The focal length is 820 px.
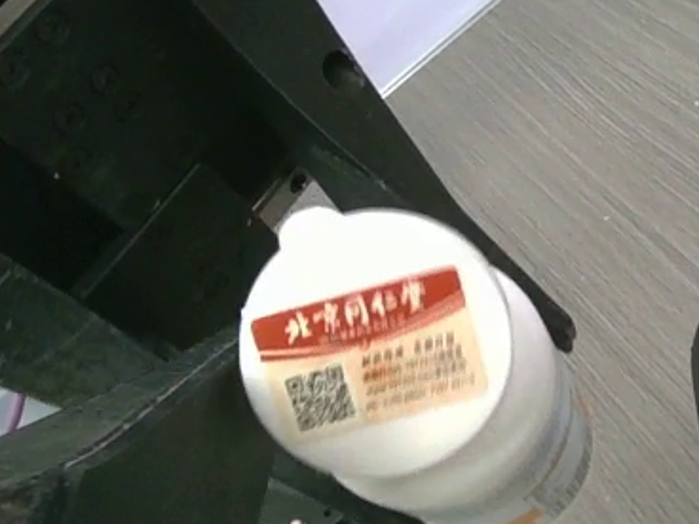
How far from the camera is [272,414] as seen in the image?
0.384ft

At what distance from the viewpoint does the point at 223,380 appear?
4.79 inches

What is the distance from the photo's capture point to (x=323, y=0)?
749mm

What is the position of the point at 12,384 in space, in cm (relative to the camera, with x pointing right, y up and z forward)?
(-5.8, -2.1, 15.7)

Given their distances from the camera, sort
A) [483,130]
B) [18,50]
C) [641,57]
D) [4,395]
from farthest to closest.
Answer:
[4,395] → [483,130] → [641,57] → [18,50]

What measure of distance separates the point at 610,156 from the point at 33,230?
439 mm

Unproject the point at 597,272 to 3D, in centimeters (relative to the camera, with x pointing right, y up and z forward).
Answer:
(15.5, -0.7, 49.7)

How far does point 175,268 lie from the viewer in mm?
196

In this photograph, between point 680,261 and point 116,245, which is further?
point 680,261

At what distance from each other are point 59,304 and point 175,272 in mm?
43

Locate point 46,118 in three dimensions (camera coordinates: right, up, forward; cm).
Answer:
(-5.3, 2.6, 16.0)

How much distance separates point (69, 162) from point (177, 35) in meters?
0.032

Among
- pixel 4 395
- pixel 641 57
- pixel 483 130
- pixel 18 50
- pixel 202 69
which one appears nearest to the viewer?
pixel 18 50

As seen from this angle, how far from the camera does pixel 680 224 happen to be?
47.9 cm

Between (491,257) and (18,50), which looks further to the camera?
(491,257)

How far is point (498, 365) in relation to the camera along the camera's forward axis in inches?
4.39

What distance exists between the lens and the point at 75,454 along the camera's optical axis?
0.091 meters

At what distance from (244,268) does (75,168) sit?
0.181 feet

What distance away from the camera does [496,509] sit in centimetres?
15.2

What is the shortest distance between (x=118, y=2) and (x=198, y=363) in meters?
0.075

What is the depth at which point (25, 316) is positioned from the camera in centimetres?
15.4

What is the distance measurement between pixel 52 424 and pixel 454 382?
0.160 feet

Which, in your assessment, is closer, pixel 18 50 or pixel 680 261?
pixel 18 50
